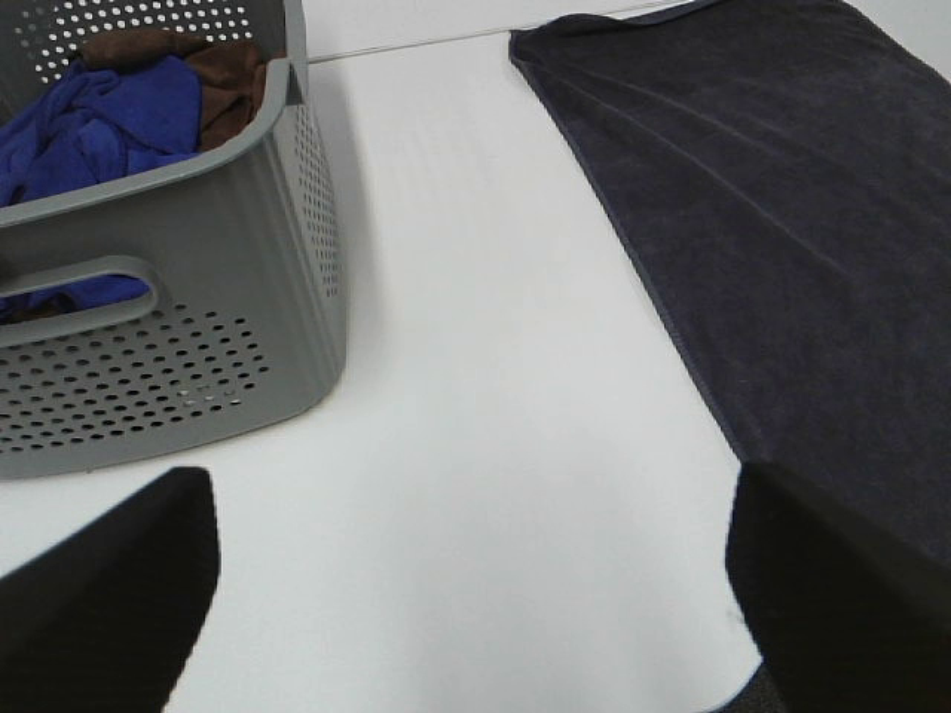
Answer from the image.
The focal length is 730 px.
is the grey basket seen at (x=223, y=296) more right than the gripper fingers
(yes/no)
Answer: no
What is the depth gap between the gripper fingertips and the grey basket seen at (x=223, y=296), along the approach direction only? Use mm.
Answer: 217 mm
